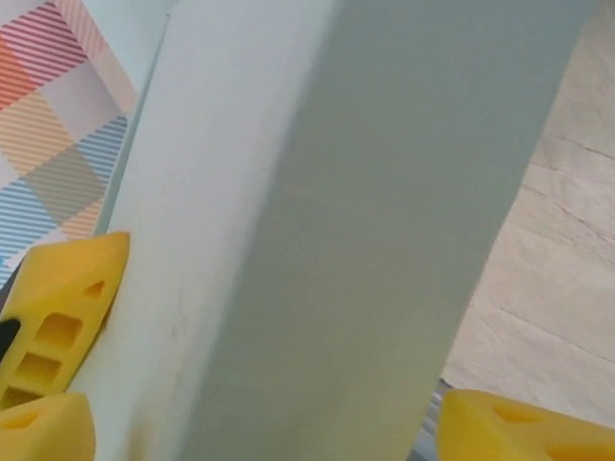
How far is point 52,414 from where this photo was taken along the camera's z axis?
7.8 cm

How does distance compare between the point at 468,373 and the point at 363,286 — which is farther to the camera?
the point at 468,373

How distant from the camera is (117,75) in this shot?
1.855 feet

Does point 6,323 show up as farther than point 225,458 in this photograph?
Yes

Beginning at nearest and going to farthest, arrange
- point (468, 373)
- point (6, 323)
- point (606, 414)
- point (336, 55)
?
point (336, 55) < point (6, 323) < point (606, 414) < point (468, 373)

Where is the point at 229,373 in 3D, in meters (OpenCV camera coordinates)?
(-0.011, 0.021, 0.075)

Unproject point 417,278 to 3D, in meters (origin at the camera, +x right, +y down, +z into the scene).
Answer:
(0.017, 0.007, 0.083)

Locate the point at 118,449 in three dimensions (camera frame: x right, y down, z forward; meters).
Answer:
(-0.036, 0.042, 0.097)

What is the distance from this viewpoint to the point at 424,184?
0.258 feet

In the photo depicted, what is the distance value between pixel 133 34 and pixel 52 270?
0.312m

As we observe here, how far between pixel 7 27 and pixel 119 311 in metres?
0.674

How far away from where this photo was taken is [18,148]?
679 mm

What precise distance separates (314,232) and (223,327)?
0.72 inches

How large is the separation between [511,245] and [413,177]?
121 mm

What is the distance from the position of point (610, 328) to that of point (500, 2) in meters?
0.134

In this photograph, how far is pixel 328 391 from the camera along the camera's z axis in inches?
3.28

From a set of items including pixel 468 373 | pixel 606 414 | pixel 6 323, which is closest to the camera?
pixel 6 323

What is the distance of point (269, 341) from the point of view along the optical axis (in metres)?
0.076

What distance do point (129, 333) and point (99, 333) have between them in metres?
0.039

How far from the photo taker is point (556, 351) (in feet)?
0.667

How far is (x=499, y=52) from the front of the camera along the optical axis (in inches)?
3.02

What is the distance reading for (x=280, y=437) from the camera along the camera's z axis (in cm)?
8.2
